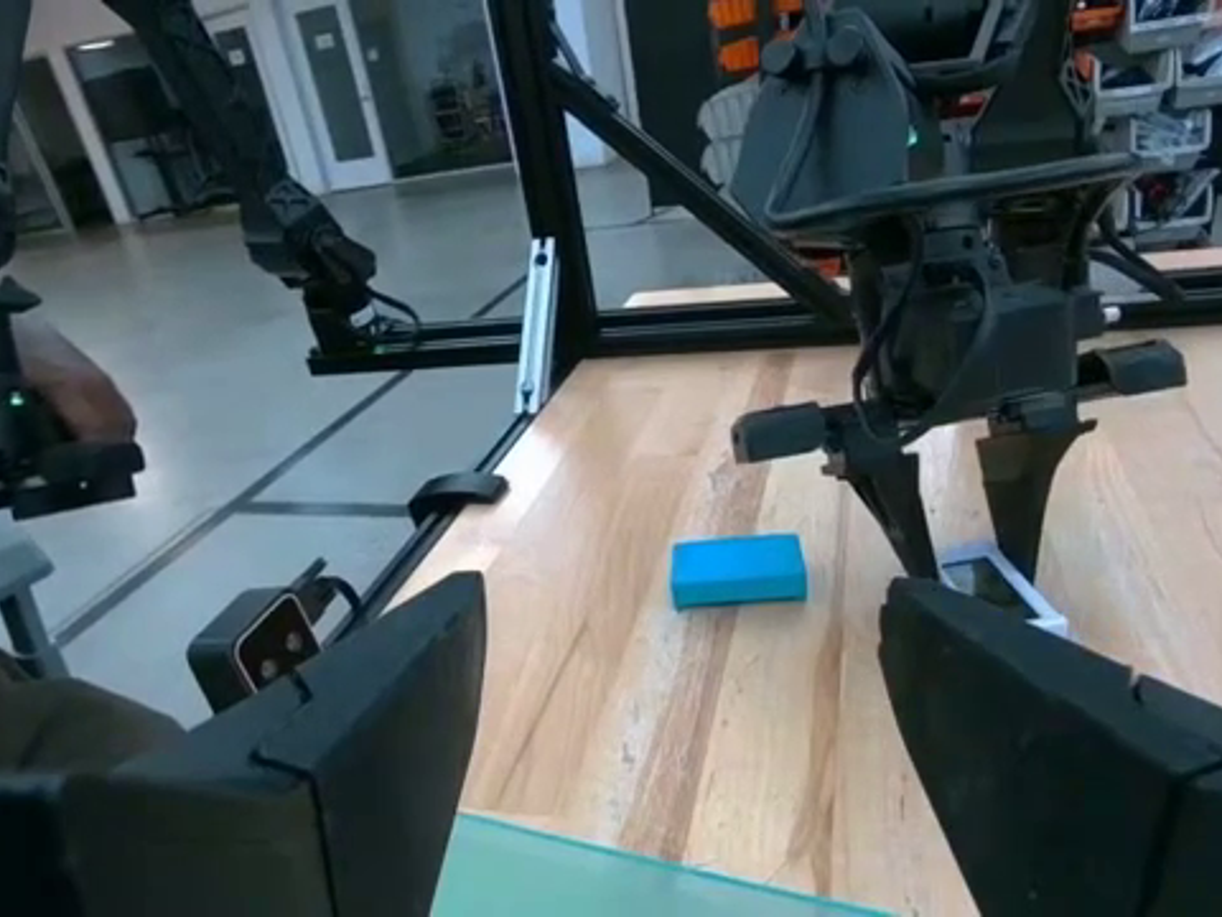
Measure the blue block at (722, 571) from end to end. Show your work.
Real size ≈ 6.0 cm
Edges: (672, 575), (802, 566)
Size in the image = √((802 − 672)² + (575 − 566)²) = 130 px
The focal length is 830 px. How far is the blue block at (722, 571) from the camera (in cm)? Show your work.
Distance = focal length × real size ÷ size in the image = 830 × 6.0 ÷ 130 = 38.3 cm
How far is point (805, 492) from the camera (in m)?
0.46
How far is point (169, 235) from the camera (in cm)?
501.9
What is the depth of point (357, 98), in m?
4.79
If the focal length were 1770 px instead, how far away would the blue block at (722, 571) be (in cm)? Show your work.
Distance = focal length × real size ÷ size in the image = 1770 × 6.0 ÷ 130 = 81.7 cm
